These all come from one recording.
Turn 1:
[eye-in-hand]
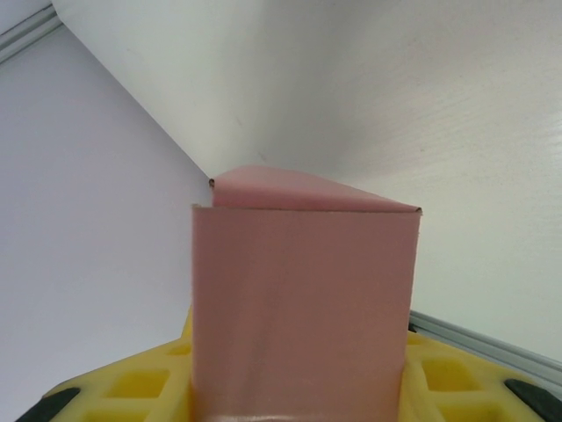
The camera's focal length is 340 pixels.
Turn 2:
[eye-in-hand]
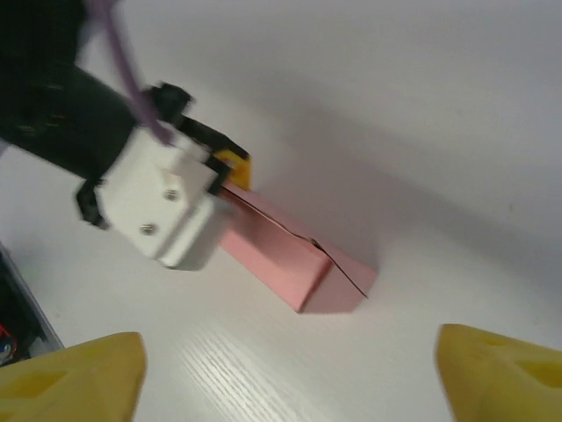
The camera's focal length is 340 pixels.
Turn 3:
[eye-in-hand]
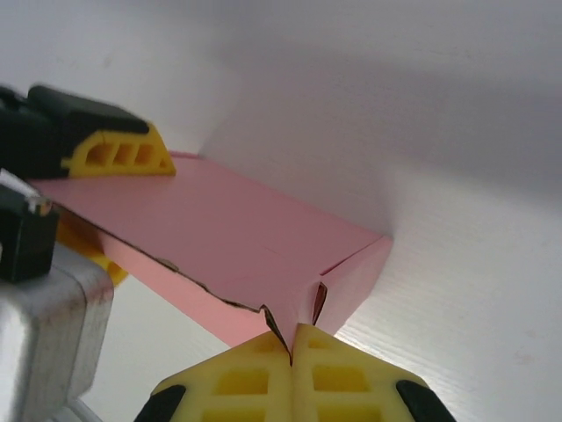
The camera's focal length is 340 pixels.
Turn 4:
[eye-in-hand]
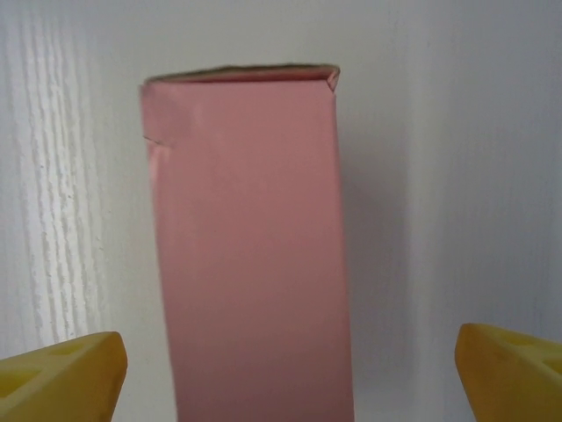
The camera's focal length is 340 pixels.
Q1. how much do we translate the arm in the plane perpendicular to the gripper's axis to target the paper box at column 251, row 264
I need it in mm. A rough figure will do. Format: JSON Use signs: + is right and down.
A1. {"right_mm": -8, "down_mm": -30}

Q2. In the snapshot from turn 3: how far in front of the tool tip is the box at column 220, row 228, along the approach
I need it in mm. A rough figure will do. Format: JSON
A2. {"answer_mm": 45}

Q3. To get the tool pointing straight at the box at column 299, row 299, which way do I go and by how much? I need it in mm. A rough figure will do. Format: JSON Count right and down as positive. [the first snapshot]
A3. {"right_mm": 2, "down_mm": -31}

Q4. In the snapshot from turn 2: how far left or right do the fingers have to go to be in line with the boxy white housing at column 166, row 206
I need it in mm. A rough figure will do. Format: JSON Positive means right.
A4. {"right_mm": -55}

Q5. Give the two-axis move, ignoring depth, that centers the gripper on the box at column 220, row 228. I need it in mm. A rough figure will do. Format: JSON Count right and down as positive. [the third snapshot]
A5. {"right_mm": -25, "down_mm": -11}

